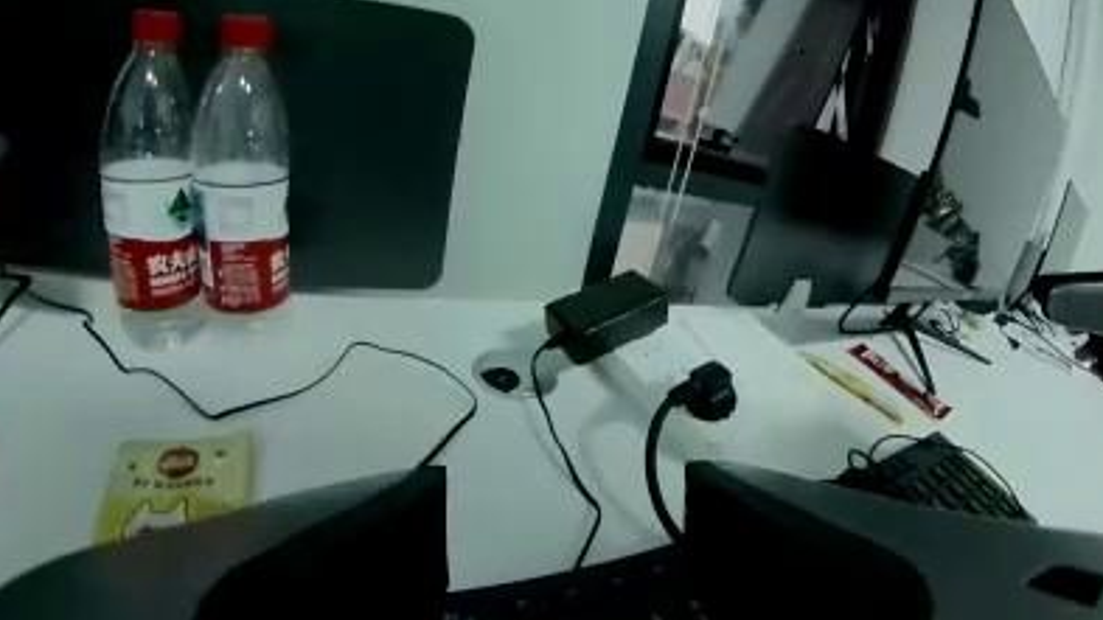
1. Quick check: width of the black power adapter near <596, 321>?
Edge to edge, the black power adapter near <596, 321> spans 0.054 metres.
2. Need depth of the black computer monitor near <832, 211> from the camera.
The estimated depth of the black computer monitor near <832, 211> from the camera is 0.506 metres.
